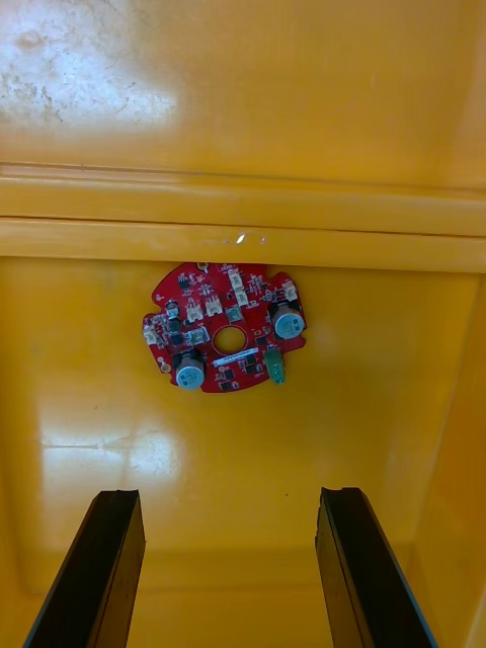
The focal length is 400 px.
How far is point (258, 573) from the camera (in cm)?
30.7
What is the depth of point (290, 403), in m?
0.260
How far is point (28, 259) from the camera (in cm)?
21.8
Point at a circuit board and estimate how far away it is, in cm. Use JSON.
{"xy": [192, 307], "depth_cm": 22.1}
